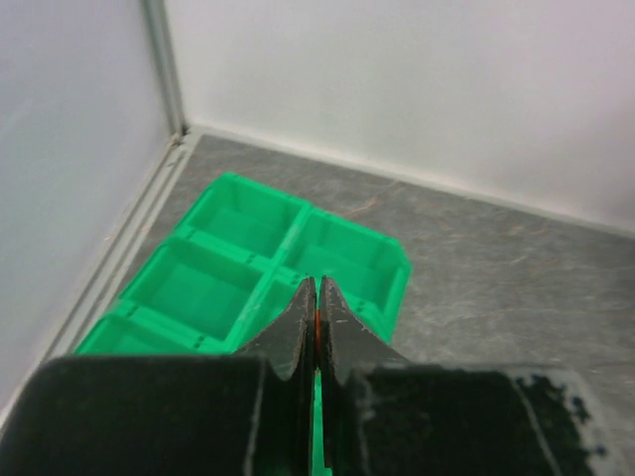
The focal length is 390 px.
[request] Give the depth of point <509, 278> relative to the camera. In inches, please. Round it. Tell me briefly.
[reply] About 25 inches from the camera.
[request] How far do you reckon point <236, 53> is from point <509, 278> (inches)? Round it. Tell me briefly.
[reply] Around 23 inches, point to point.
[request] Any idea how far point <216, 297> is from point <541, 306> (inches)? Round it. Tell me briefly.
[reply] approx 20 inches
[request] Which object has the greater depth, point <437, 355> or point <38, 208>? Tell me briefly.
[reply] It's point <437, 355>.
